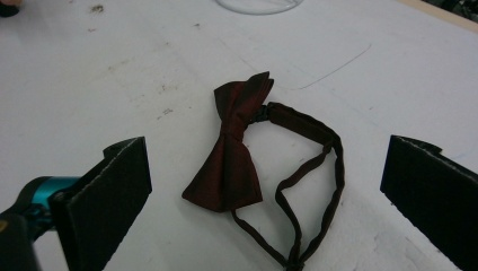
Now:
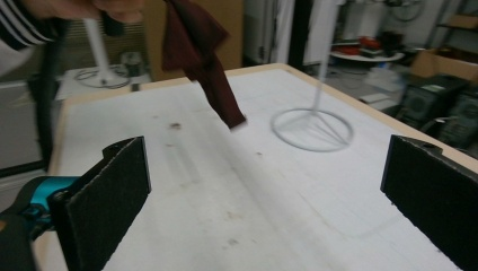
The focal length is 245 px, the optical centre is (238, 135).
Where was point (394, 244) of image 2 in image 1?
[333, 90]
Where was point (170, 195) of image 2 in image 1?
[97, 79]
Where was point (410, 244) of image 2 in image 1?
[349, 87]
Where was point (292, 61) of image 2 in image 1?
out of view
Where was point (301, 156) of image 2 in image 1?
[245, 21]
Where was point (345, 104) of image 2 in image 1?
out of view
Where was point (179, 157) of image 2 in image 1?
[105, 40]
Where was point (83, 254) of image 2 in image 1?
on the gripper
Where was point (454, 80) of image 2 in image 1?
out of view
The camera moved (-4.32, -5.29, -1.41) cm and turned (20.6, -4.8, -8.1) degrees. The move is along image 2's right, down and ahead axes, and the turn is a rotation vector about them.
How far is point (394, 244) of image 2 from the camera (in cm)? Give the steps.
In image 1: (333, 90)
Lens distortion: small
Without the rotation = (333, 90) rotated by (-20.6, 4.8, 8.1) degrees = (358, 195)
Shift in y = 195 - 244 = -49 px
Pixels from centre = 195 - 135 = 60 px
Depth = (focal length · move down - pixels from centre · move ahead) / shift = (245 · (-5.29) - 60 · (-1.41)) / (-49) = (-1296.05 - (-84.6)) / (-49) = -1211.45 / (-49) = 24.7 cm
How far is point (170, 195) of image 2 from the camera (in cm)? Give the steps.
In image 1: (97, 79)
Lens distortion: small
Without the rotation = (97, 79) rotated by (-20.6, 4.8, 8.1) degrees = (129, 152)
Shift in y = 152 - 195 = -43 px
Pixels from centre = 152 - 135 = 17 px
Depth = (focal length · move down - pixels from centre · move ahead) / shift = (245 · (-5.29) - 17 · (-1.41)) / (-43) = (-1296.05 - (-23.97)) / (-43) = -1272.08 / (-43) = 29.6 cm
